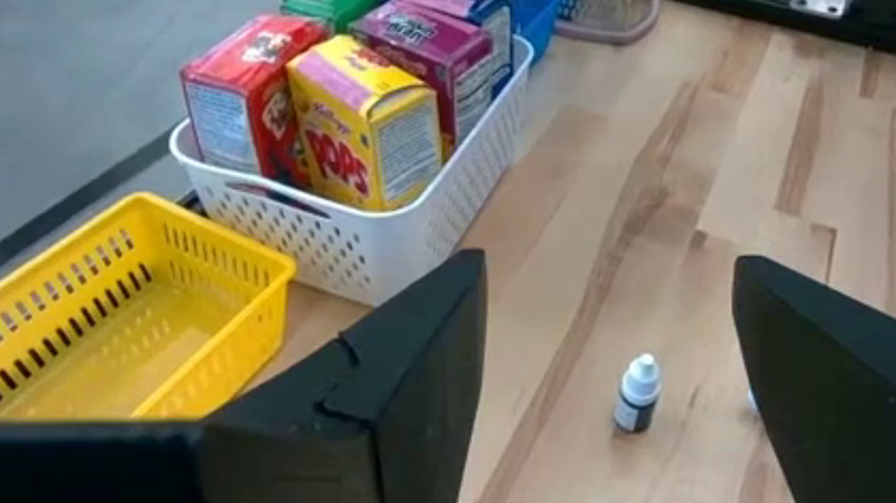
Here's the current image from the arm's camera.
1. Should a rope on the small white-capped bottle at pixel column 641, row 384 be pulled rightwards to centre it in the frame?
no
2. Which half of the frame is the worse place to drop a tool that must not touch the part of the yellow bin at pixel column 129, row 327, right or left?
left
